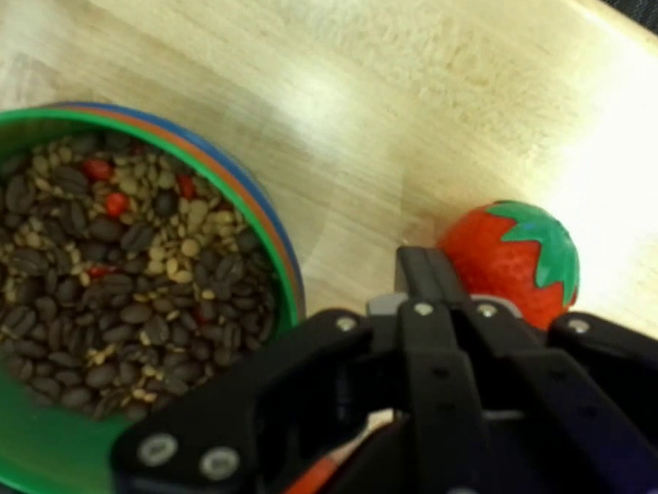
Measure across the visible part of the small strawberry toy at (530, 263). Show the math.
True span ≈ 4.0 cm
Opposite edges: (454, 224), (577, 287)
Span in the image = √((577 − 454)² + (287 − 224)²) = 138 px
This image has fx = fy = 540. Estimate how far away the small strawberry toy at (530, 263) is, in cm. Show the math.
Distance = focal length × true span / span in the image = 540 × 4.0 / 138 = 15.7 cm
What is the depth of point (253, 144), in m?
0.194
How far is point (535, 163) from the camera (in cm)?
18.8
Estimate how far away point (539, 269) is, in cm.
15.5
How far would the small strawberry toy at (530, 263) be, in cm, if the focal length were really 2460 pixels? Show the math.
Distance = focal length × true span / span in the image = 2460 × 4.0 / 138 = 71.3 cm
